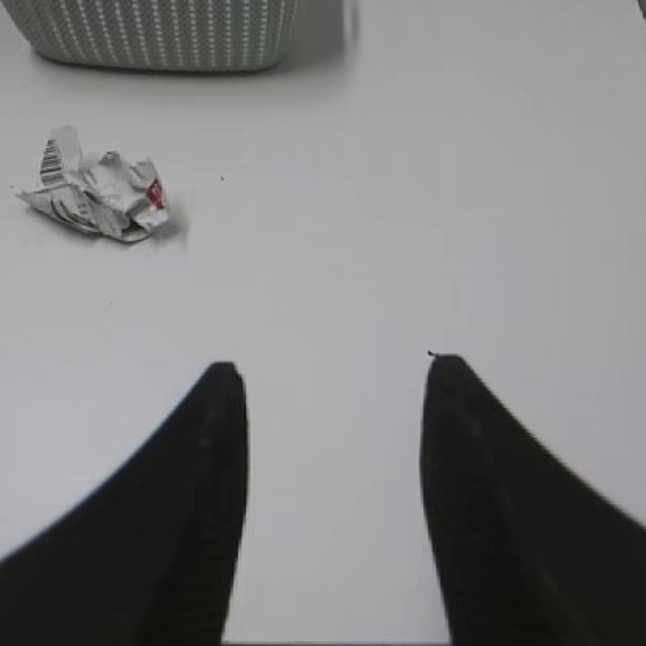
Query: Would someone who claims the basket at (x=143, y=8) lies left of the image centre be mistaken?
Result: no
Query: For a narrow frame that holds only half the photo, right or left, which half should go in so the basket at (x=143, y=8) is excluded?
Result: right
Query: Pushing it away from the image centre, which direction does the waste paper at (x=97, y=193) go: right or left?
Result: left
